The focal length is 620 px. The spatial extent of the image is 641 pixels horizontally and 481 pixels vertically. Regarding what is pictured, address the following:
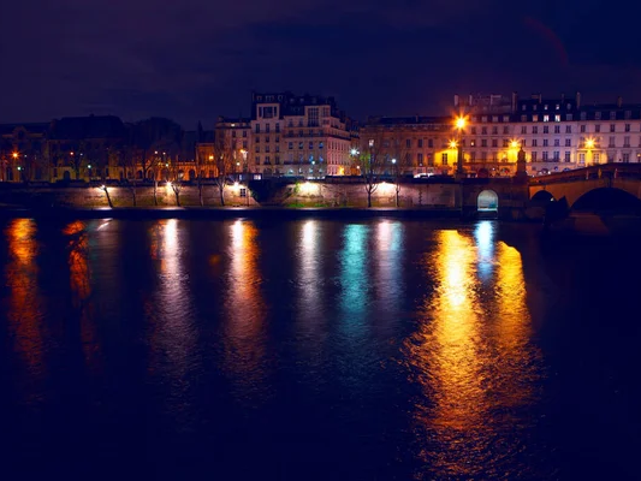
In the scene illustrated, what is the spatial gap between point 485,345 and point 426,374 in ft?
12.1

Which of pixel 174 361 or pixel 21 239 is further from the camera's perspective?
pixel 21 239

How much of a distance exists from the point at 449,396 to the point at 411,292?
45.6ft

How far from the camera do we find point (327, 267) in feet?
123

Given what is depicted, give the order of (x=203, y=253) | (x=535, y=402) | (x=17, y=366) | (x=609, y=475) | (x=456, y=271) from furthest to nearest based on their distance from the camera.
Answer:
1. (x=203, y=253)
2. (x=456, y=271)
3. (x=17, y=366)
4. (x=535, y=402)
5. (x=609, y=475)

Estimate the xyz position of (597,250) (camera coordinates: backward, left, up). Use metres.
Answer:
(-45.06, -19.90, -0.74)

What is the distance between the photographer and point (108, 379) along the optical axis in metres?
17.1

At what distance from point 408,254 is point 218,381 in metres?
28.6

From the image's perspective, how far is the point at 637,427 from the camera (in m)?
14.0

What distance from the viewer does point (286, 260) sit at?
40.7 metres

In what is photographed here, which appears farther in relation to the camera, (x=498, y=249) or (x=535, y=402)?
(x=498, y=249)

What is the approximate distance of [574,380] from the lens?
17.1 m

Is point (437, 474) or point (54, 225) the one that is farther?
point (54, 225)

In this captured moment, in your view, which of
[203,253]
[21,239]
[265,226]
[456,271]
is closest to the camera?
[456,271]

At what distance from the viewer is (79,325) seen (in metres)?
23.2

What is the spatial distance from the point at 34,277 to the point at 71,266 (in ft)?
12.9

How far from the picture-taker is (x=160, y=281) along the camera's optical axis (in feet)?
107

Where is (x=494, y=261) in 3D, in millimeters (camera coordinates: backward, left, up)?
(-39846, -11138, -1347)

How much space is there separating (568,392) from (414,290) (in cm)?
1415

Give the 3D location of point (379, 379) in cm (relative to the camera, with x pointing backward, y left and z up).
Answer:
(-1700, -161, -381)

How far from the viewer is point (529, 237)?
54.6m

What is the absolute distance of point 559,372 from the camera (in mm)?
17765

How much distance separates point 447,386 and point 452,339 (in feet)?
15.3
